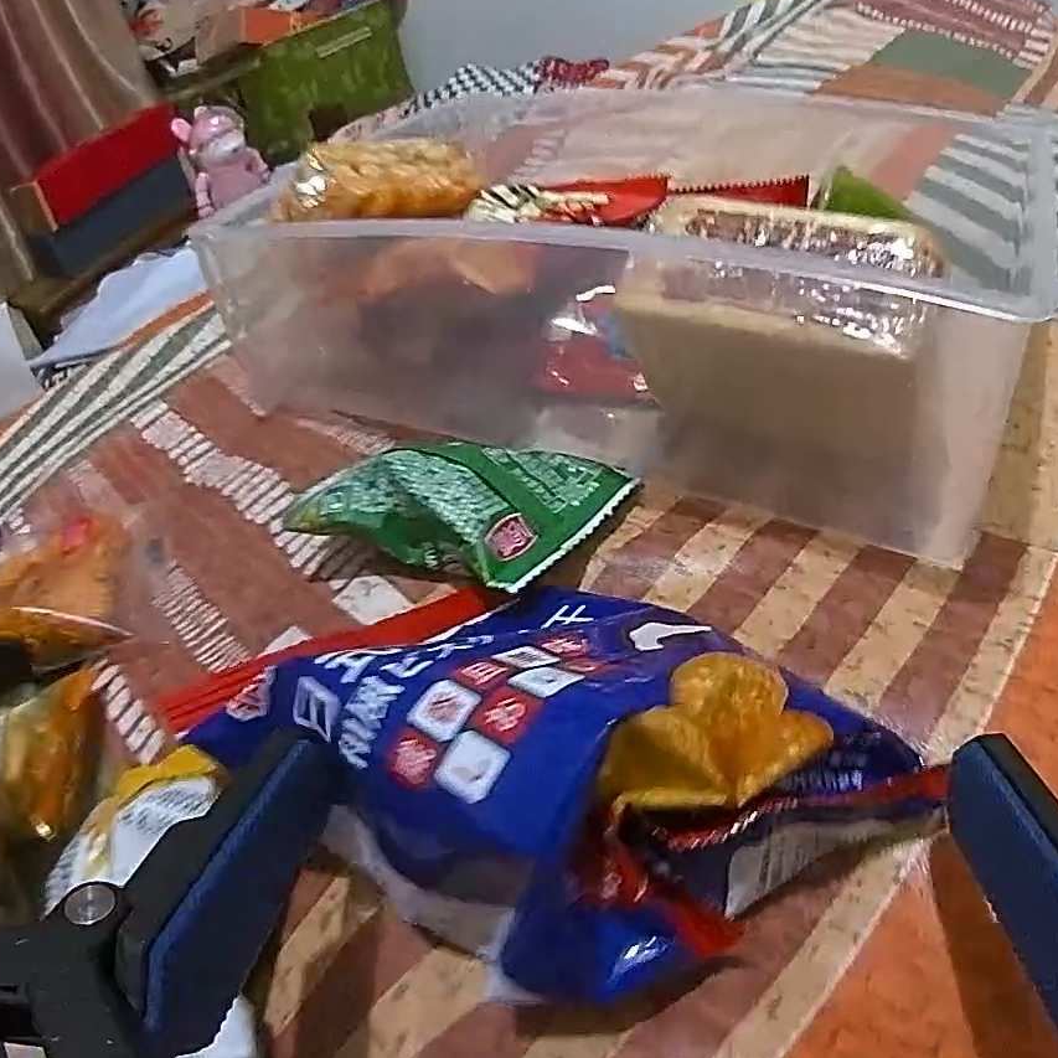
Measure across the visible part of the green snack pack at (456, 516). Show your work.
Actual span ≈ 3.3 cm
Opposite edges: (445, 576), (471, 444)
Apparent span = √((471 - 445)² + (576 - 444)²) = 135 px
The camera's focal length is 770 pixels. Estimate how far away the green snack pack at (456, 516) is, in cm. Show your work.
Depth = focal length × actual span / apparent span = 770 × 3.3 / 135 = 18.8 cm
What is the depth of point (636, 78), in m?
0.56
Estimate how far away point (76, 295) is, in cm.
89.6
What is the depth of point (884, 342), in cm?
14.1
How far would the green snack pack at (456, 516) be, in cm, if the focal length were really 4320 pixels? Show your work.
Depth = focal length × actual span / apparent span = 4320 × 3.3 / 135 = 105.6 cm
